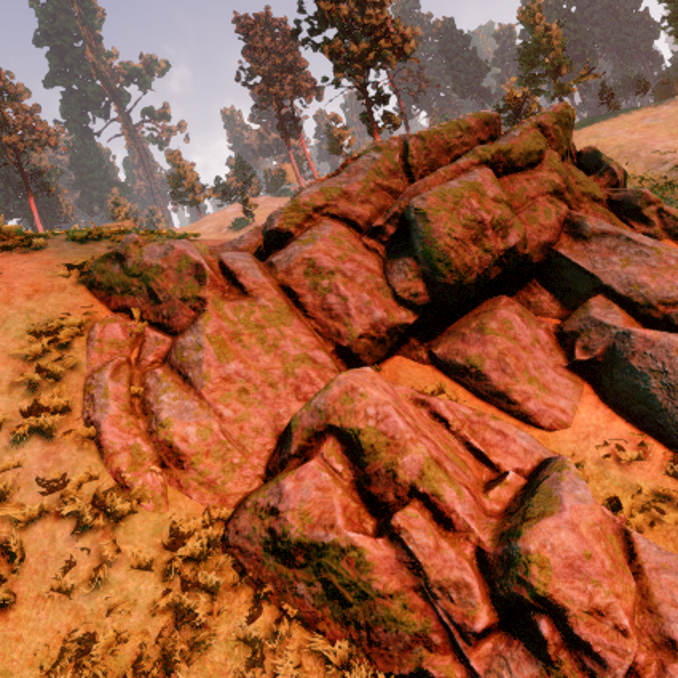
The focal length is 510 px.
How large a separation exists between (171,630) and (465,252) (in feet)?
18.3

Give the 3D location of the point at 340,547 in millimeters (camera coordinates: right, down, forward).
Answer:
(44, 1860, 4947)

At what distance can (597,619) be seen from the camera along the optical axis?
4095 mm

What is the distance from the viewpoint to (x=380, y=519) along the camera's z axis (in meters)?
5.33

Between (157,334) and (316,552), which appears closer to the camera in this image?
(316,552)

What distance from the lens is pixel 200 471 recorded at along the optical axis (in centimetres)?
613

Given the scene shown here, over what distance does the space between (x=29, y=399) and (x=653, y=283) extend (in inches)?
349

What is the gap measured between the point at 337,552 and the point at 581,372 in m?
4.82

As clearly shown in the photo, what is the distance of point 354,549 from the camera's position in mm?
4891

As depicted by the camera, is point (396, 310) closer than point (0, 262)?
Yes

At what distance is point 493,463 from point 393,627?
2.28 meters

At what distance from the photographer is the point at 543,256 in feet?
28.3

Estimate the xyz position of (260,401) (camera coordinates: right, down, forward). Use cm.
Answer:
(-95, 73, 668)

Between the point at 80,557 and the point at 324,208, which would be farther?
the point at 324,208

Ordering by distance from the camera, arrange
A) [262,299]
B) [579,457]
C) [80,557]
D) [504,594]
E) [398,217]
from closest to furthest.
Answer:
[504,594], [80,557], [579,457], [262,299], [398,217]

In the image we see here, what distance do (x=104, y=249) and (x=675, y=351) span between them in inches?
360

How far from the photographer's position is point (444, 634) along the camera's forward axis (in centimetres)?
463

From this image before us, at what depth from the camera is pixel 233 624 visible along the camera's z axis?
5.23 m

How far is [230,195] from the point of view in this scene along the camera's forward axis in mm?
73118

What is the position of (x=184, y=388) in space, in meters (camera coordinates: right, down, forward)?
(-1.91, 0.57, 6.75)

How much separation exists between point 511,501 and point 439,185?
182 inches

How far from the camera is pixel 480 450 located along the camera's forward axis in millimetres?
6320

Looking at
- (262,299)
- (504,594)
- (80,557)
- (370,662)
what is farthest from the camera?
(262,299)
